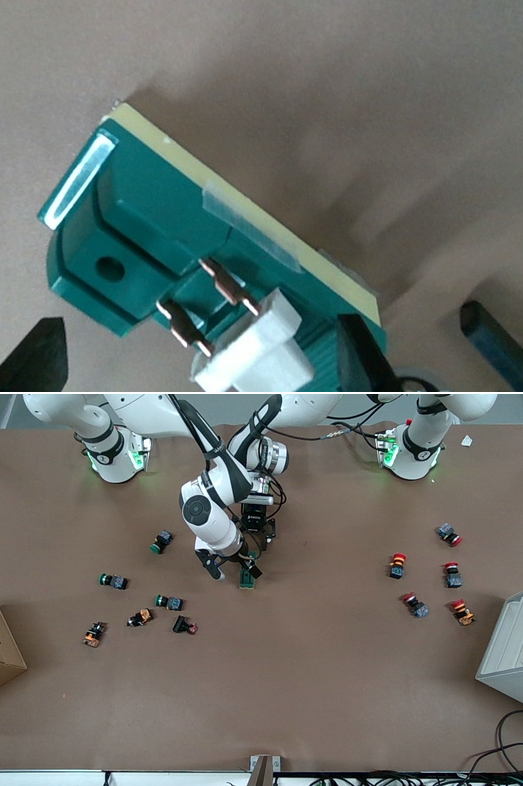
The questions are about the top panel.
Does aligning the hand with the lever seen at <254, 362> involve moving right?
Yes
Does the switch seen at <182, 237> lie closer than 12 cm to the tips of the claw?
Yes
